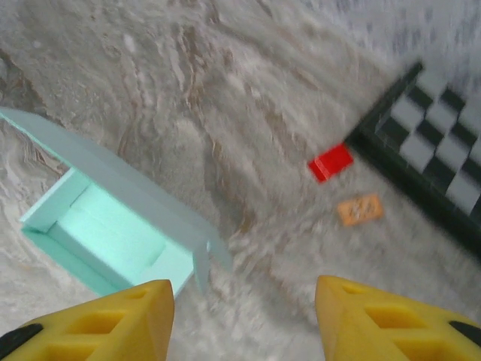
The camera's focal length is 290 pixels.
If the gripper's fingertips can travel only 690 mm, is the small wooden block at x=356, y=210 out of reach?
No
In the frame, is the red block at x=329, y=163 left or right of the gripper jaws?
Right
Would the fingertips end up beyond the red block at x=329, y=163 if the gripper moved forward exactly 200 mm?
No
